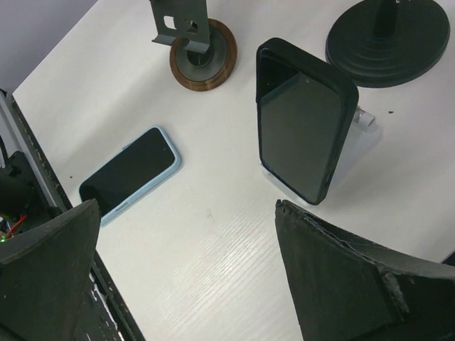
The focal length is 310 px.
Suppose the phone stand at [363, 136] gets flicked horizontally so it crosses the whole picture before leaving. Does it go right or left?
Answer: left
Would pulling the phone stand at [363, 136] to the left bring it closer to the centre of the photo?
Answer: yes
